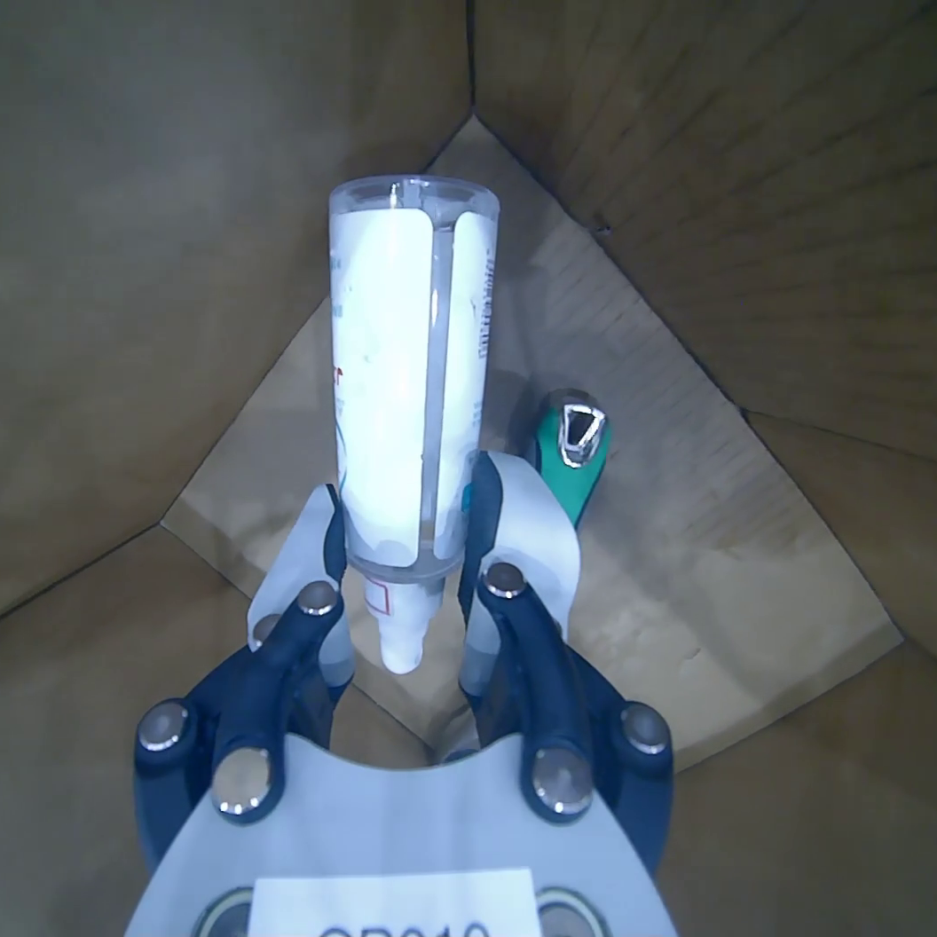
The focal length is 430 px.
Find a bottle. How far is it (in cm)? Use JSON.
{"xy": [410, 242], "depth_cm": 8.3}
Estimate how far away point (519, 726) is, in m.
0.067
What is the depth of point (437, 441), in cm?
10.2
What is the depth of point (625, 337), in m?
0.161
